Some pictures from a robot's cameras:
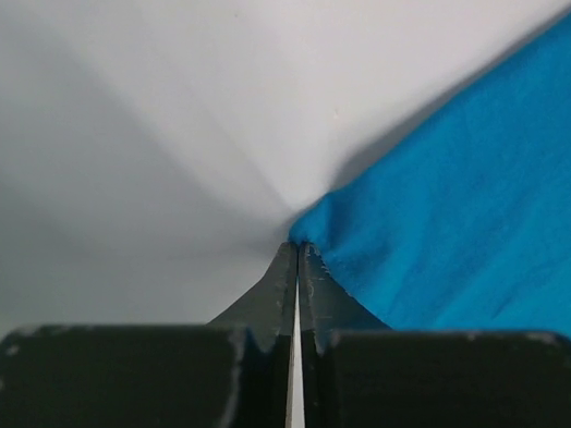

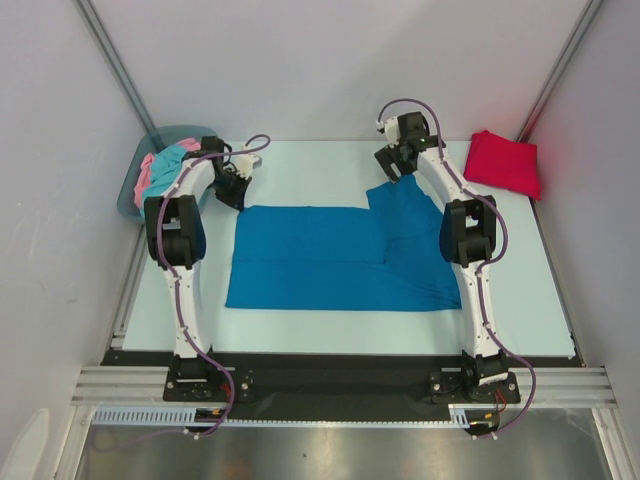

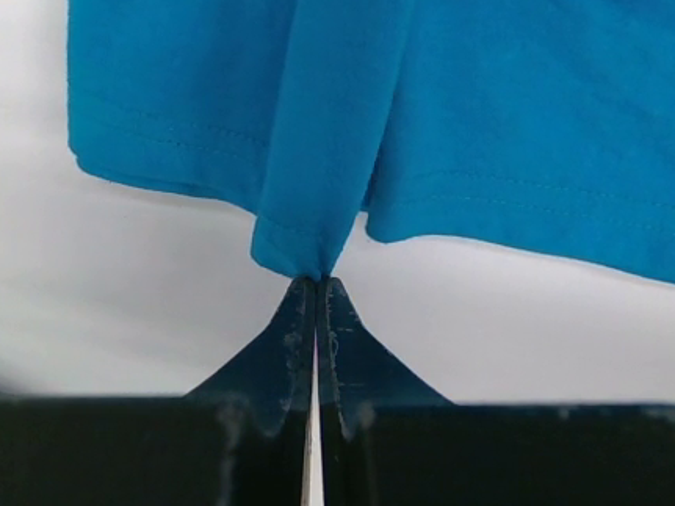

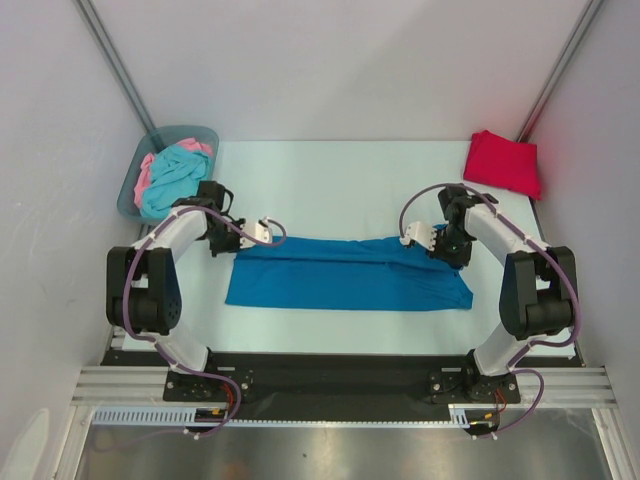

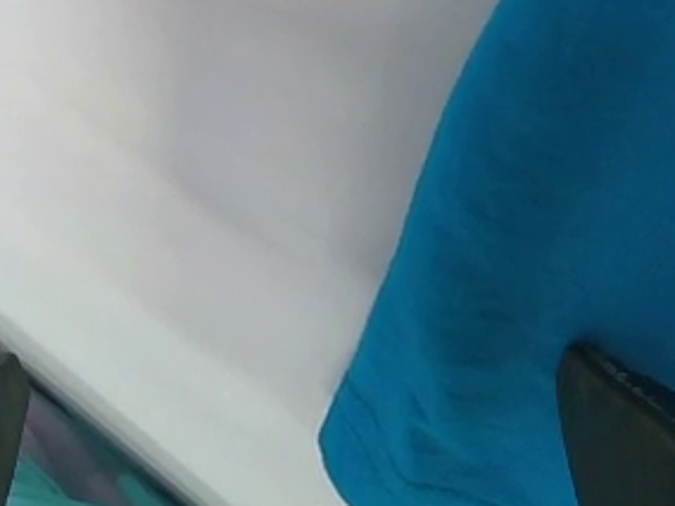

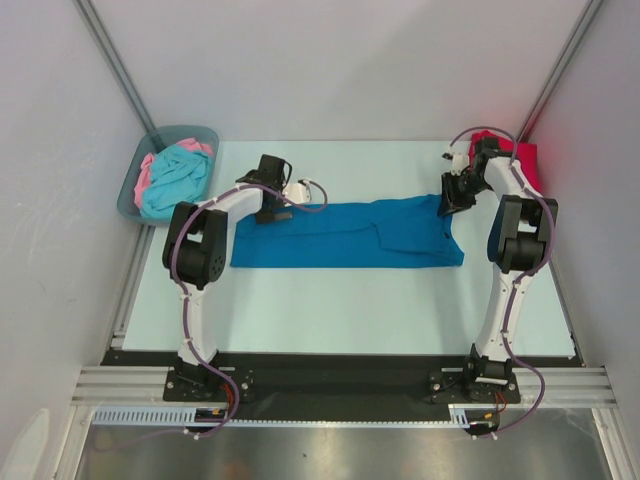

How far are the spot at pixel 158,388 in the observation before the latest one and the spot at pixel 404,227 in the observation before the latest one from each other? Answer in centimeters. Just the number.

13.1

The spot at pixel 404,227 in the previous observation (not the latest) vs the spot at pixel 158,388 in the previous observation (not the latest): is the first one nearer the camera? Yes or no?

yes

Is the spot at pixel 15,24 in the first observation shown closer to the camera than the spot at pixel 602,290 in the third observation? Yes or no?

yes

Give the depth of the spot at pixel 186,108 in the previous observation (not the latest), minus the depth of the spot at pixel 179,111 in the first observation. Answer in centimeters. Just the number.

4.1

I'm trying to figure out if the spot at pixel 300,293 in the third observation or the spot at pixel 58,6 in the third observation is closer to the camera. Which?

spot at pixel 300,293 in the third observation

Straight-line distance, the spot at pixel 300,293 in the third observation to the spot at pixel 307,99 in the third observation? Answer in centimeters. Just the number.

4.6

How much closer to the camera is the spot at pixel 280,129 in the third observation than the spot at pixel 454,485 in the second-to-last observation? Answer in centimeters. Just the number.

3.5

